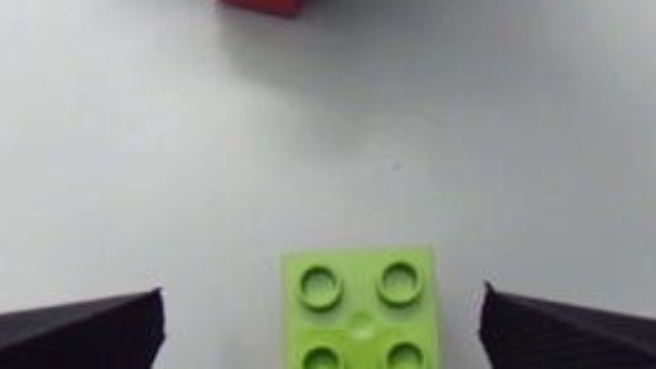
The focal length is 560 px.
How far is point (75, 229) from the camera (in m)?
0.16
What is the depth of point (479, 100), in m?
0.17
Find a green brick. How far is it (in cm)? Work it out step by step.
Location: (357, 290)
Opposite edges: (283, 328), (436, 322)
Span in pixels = √((436 − 283)² + (328 − 322)²) = 153 px
Physical span ≈ 3.0 cm
Distance from the camera = focal length × physical span / span in pixels = 560 × 3.0 / 153 = 11.0 cm
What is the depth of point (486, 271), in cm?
14.8
